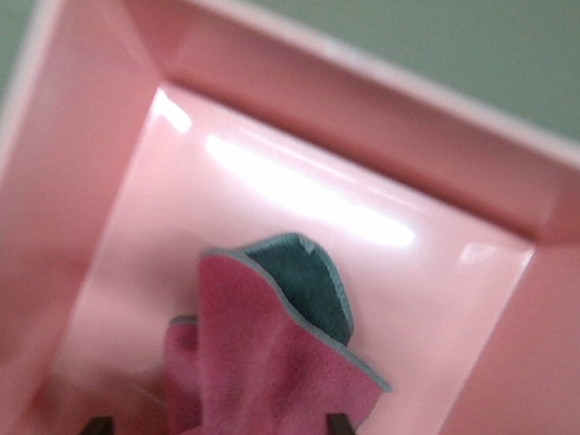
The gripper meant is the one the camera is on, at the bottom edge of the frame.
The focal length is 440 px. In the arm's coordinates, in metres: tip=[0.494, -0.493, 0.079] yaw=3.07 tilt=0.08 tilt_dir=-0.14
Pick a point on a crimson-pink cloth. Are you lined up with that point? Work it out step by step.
Crimson-pink cloth: pixel (256, 378)
Going straight down, the gripper lands at: (233, 383)
Gap right in the picture ≈ 0.010 m
Gap up in the picture ≈ -0.001 m
Picture right, in the arm's axes = (cos(yaw), sin(yaw)) = (cos(3.07), sin(3.07)) = (-0.997, 0.072)
Picture up, in the arm's axes = (-sin(yaw), cos(yaw)) = (-0.072, -0.997)
Move = gap right × picture right + gap up × picture up = 0.010 × (-0.997, 0.072) + (-0.001) × (-0.072, -0.997) = (-0.010, 0.002) m
New position = tip + move = (0.494, -0.493) + (-0.010, 0.002) = (0.484, -0.491) m
Length of the move = √((-0.010)² + 0.002²) = 0.010 m
Lined up (within 0.02 m)? 0.010 < 0.02, so yes
